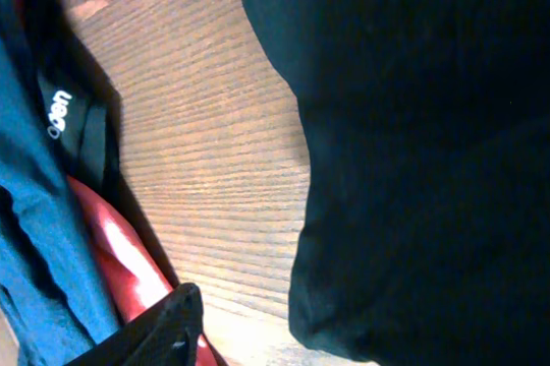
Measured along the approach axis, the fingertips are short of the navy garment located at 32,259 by 82 mm.
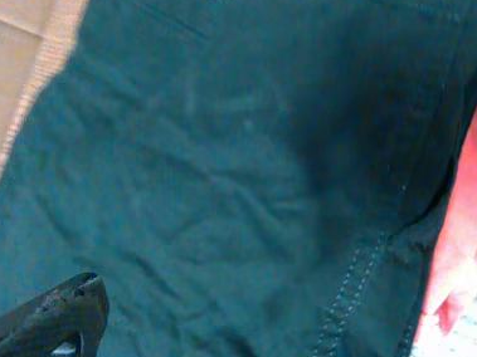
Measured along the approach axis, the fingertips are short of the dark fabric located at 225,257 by 73 mm.
